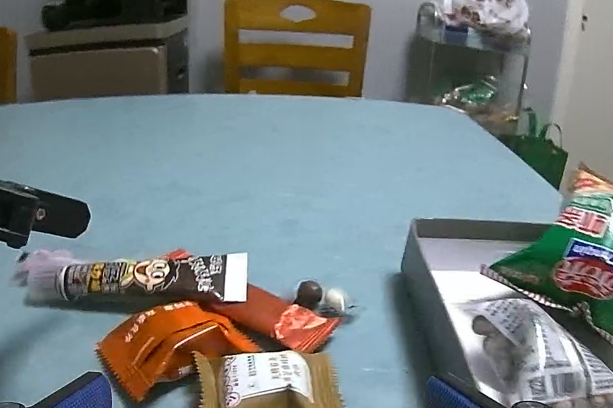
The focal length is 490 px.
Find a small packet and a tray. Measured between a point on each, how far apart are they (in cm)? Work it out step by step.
Small packet: at (268, 400), depth ≈ 18.4 cm
Tray: at (446, 246), depth ≈ 30.4 cm
Difference across the image ≈ 13.2 cm
Depth difference = 30.4 - 18.4 = 12.0 cm
Total distance = √(difference across the image² + depth difference²) = √(13.2² + 12.0²) = 17.8 cm
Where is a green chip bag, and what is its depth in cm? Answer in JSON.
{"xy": [610, 244], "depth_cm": 21.9}
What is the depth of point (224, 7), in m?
1.281
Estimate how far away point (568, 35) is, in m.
1.371
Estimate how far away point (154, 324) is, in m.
0.229
